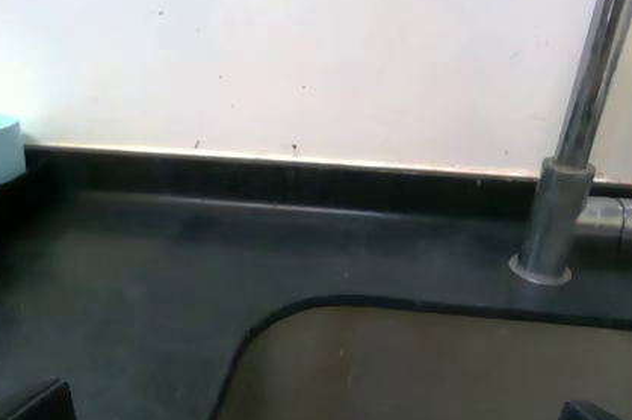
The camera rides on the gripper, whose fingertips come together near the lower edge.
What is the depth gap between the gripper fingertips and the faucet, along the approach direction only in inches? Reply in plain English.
The gripper's remaining advance to be level with the faucet is 10.6 inches.
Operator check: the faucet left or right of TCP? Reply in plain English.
In the photo, the faucet is found to the right of the gripper.
